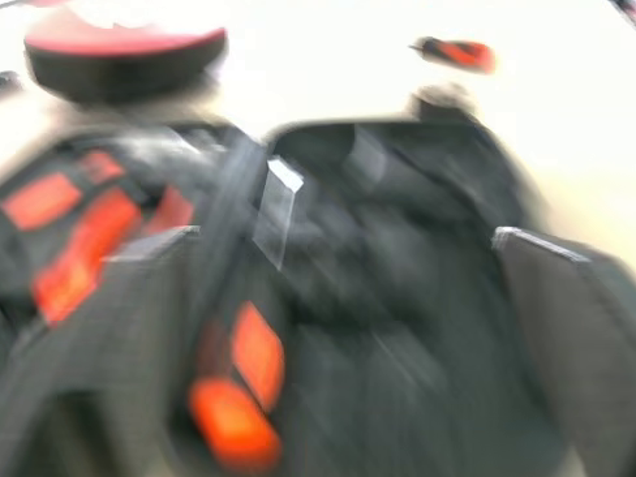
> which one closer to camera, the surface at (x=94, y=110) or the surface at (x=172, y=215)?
The surface at (x=172, y=215).
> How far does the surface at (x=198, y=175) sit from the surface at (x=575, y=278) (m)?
0.235 m.
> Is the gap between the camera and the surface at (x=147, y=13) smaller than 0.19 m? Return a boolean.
False
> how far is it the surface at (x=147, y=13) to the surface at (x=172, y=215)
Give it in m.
0.302 m.
